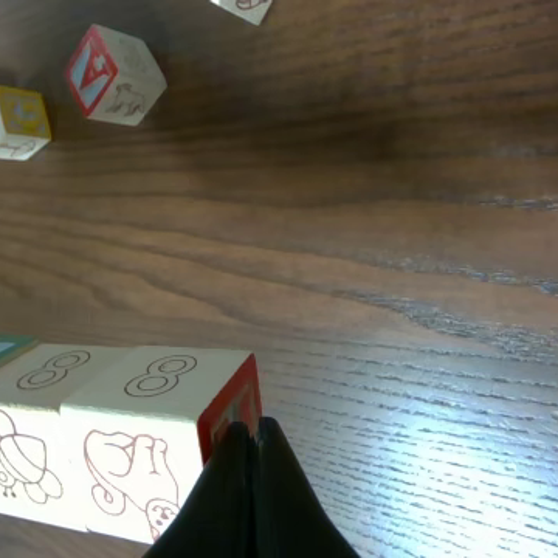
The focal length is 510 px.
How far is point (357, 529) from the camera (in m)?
0.203
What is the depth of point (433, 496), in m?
0.183
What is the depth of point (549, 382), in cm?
15.7
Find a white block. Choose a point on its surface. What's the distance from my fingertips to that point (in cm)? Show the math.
Where the fingertips would meet: at (237, 461), depth ~ 9.5 cm
White block: at (17, 467), depth ~ 10.7 cm
Ahead = object depth - fingertip depth = 10.7 - 9.5 = 1.2 cm
Right of the fingertips ~ -4.7 cm
Down from the fingertips ~ 0.6 cm
Straight-line distance = sqrt(ahead**2 + right**2 + down**2) = sqrt(1.2**2 + (-4.7)**2 + 0.6**2) = 4.9 cm
